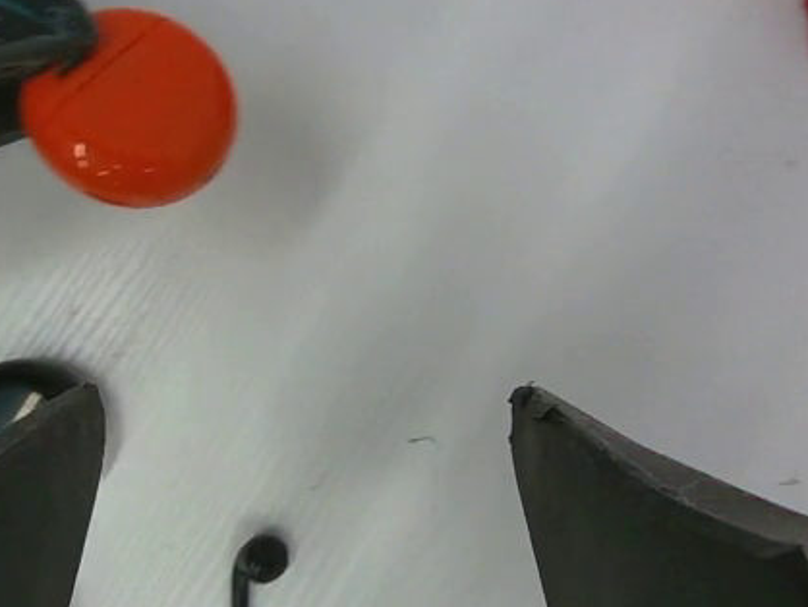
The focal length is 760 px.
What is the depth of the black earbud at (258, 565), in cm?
24.7
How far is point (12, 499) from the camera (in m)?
0.104
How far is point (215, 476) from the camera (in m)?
0.251
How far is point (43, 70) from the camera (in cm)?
16.1
